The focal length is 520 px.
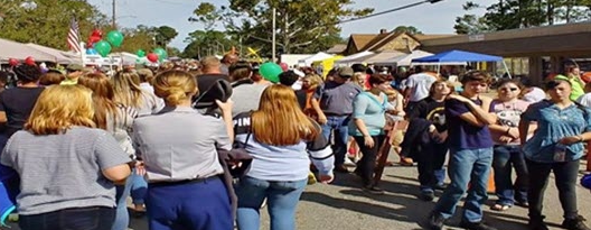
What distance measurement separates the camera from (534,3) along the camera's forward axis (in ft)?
177

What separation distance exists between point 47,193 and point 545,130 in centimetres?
386

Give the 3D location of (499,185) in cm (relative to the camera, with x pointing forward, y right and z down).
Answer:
(548, 211, 73)

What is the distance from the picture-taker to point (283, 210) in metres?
3.69

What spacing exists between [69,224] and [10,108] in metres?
2.60

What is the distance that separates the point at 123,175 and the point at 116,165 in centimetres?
6

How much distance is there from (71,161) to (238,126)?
54.4 inches

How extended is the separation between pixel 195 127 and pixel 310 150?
136 cm

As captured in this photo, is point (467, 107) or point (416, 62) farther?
point (416, 62)

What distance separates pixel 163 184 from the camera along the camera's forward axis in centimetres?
277

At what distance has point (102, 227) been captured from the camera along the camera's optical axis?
2651 mm

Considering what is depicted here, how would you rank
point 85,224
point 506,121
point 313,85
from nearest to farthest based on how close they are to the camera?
point 85,224 < point 506,121 < point 313,85

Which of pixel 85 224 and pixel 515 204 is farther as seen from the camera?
pixel 515 204

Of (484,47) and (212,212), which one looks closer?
(212,212)

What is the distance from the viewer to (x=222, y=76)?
17.5 feet

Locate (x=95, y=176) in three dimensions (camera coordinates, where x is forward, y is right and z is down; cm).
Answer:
(258, -101, 31)

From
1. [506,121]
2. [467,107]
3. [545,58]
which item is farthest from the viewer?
[545,58]

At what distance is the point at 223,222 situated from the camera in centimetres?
284

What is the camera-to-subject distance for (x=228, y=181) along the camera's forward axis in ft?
9.82

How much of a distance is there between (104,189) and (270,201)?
135 cm

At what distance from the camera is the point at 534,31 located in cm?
3277

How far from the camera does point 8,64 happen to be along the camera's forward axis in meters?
15.3

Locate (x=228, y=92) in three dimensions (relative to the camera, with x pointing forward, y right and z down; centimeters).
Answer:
(379, -49, -16)
